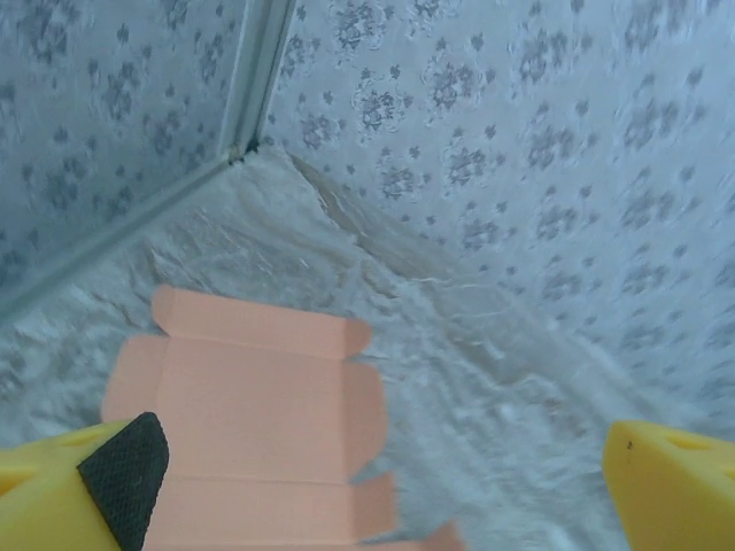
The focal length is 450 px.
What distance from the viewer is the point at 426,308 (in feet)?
1.558

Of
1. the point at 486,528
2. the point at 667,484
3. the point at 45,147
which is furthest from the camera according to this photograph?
the point at 486,528

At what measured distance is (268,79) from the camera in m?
0.509

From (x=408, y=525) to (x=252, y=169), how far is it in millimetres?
385

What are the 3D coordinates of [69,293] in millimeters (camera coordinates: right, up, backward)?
(-228, -13, -335)

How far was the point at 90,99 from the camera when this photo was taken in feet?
1.077

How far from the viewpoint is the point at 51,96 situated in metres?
0.298

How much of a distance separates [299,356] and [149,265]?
147 mm

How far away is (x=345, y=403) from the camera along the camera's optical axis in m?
0.367

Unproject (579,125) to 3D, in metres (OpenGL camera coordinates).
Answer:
(0.198, 0.145, -0.429)

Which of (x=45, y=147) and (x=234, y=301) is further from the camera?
(x=234, y=301)

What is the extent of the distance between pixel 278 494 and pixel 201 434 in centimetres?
6.7

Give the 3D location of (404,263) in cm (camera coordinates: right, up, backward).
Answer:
(3.5, 1.4, -50.6)

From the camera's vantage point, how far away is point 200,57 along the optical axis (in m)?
0.419

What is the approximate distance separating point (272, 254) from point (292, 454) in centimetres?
19.2

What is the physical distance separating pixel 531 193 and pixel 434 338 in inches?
7.45

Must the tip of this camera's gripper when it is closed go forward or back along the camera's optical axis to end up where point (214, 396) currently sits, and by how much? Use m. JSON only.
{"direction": "forward", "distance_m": 0.236}

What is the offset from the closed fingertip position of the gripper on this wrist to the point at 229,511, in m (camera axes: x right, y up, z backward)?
(-0.093, -0.115, -0.193)

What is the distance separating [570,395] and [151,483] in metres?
0.471

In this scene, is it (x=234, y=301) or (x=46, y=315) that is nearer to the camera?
(x=46, y=315)

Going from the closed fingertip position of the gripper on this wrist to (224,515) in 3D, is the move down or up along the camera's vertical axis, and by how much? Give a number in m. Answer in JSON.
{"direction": "down", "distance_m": 0.117}

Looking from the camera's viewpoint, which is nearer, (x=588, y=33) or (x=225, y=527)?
(x=225, y=527)

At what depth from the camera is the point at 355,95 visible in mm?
495

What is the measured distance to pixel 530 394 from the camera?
0.454m

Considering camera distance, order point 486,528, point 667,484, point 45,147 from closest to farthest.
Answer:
point 667,484
point 45,147
point 486,528

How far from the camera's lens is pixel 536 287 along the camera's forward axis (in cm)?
54.9

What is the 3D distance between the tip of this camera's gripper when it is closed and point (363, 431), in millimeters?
279
